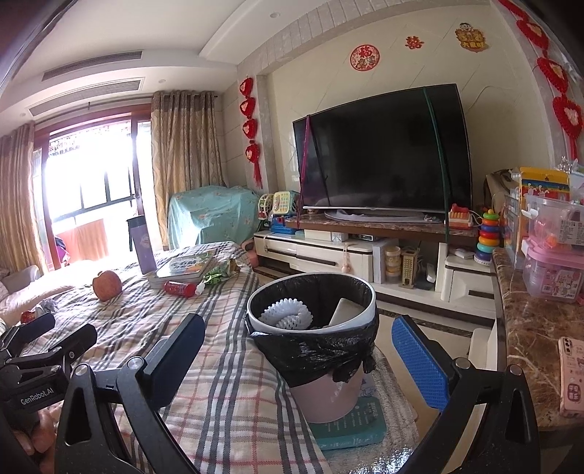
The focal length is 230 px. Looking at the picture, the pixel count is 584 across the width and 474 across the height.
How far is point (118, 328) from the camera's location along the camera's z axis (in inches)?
12.43

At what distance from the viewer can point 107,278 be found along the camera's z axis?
1.465 feet

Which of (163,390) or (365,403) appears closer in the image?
(163,390)

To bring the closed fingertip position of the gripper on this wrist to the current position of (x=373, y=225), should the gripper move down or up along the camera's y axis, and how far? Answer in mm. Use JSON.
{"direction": "up", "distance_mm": 171}

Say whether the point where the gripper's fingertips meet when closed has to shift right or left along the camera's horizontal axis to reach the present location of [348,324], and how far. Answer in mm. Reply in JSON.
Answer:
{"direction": "right", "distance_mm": 61}

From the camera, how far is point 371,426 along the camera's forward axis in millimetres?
306

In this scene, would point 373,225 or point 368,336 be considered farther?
point 373,225

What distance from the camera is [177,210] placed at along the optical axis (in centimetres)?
215.0

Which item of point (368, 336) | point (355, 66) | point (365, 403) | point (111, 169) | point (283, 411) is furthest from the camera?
point (111, 169)

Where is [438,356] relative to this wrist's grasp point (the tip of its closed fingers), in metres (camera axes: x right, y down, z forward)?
(0.054, 0.005, -0.061)

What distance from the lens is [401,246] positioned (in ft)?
4.158

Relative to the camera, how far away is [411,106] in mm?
906

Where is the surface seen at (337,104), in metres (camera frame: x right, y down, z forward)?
(0.312, -1.125, 1.448)

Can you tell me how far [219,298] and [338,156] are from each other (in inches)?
50.56

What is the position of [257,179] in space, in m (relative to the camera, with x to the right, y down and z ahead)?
(-0.395, -0.724, 2.195)

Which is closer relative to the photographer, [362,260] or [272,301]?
[272,301]

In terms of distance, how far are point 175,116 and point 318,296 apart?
2851 millimetres

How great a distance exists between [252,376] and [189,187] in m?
2.768

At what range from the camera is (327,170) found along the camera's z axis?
1498 millimetres

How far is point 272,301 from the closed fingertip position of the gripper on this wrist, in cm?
28.7

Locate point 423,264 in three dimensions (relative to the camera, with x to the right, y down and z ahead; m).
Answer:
(0.760, 0.086, 1.198)

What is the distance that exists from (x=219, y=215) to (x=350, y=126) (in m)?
1.343

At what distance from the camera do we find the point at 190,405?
0.594 ft

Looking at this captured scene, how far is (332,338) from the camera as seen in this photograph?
24.8 cm

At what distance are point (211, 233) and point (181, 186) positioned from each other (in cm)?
109.1

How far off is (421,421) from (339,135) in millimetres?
1548

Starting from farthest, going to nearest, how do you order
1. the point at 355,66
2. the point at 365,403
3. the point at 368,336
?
the point at 355,66 > the point at 365,403 > the point at 368,336
